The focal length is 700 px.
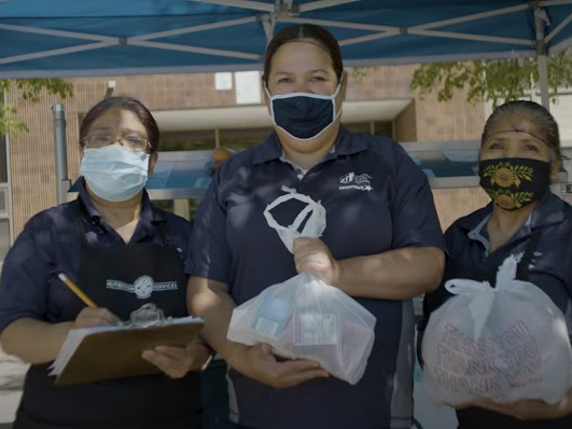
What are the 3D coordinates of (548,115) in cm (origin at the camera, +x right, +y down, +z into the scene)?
(92, -34, 246)

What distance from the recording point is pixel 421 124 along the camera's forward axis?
16.6 meters

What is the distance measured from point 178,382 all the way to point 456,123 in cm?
1528

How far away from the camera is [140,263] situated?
231 cm

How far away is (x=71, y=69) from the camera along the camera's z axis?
18.0 ft

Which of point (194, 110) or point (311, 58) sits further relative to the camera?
point (194, 110)

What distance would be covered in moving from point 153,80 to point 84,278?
49.4 ft

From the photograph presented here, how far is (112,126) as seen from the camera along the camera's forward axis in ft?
8.14

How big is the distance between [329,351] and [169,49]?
3881mm

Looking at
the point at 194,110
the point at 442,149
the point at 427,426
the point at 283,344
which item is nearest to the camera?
the point at 283,344

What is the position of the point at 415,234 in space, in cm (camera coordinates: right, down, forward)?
(38, 6, 207)

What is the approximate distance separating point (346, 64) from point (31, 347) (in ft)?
13.4

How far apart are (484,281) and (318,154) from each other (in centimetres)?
64

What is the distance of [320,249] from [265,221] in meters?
0.25

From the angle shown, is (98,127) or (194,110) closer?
(98,127)

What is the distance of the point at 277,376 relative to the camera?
6.17 ft

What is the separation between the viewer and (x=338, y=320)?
6.00 feet

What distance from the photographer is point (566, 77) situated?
31.5 ft

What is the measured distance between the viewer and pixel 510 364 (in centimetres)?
194

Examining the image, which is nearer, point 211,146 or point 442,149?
point 442,149

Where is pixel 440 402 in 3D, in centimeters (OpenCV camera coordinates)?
(48, 58, 217)

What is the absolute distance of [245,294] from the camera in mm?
2085

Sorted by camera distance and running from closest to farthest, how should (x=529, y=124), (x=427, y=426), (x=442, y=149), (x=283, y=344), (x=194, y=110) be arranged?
(x=283, y=344) → (x=529, y=124) → (x=427, y=426) → (x=442, y=149) → (x=194, y=110)
